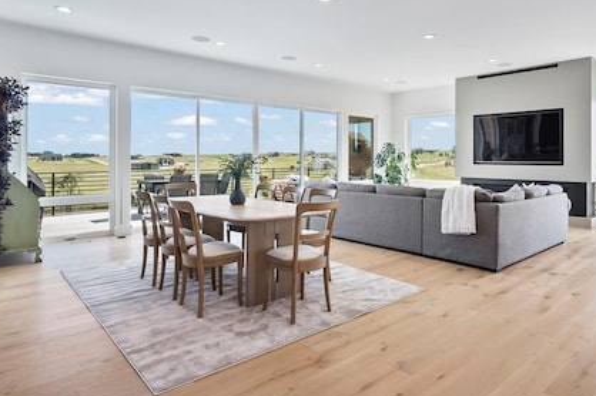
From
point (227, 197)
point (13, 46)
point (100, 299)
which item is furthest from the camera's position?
point (13, 46)

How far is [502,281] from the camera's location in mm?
3753

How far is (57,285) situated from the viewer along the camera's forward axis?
13.5 feet

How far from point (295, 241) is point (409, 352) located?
1057 mm

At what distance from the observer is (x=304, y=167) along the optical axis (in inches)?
339

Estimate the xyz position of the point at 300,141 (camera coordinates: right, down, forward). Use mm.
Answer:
(81, -1209, 8438)

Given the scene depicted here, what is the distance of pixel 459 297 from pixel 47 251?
195 inches

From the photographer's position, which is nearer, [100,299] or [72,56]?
[100,299]

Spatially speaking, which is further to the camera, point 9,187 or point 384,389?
point 9,187

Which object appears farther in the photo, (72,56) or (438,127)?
(438,127)

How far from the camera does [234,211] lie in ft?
11.3

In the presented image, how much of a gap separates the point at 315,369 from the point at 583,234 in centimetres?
553

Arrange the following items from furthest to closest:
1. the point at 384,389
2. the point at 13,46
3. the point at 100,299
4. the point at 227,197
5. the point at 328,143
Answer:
the point at 328,143 > the point at 13,46 > the point at 227,197 > the point at 100,299 > the point at 384,389

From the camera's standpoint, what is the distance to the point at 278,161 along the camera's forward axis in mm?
8065

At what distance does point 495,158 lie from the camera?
293 inches

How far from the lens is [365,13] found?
172 inches

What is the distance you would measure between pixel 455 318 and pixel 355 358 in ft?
3.13

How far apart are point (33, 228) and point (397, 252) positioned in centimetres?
424

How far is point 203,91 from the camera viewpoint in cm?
690

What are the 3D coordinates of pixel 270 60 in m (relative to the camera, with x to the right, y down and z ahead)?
(-0.45, -2.37, 6.79)

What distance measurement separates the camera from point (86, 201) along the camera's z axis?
239 inches

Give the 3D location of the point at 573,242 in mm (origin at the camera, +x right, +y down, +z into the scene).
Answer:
(3841, 623, 5266)

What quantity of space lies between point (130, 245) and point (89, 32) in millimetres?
2911
